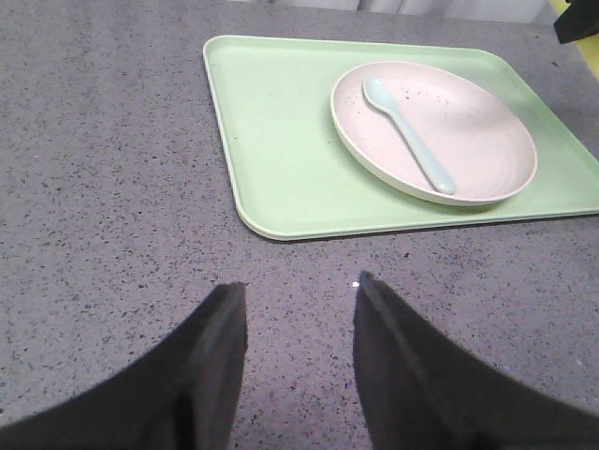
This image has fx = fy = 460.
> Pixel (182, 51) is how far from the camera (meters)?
0.476
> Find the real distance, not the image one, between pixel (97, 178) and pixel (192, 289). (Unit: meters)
0.118
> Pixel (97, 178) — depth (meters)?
0.343
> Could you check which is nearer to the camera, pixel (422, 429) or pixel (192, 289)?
pixel (422, 429)
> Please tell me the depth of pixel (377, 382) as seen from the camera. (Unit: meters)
0.096
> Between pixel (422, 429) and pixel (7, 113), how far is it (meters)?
0.403
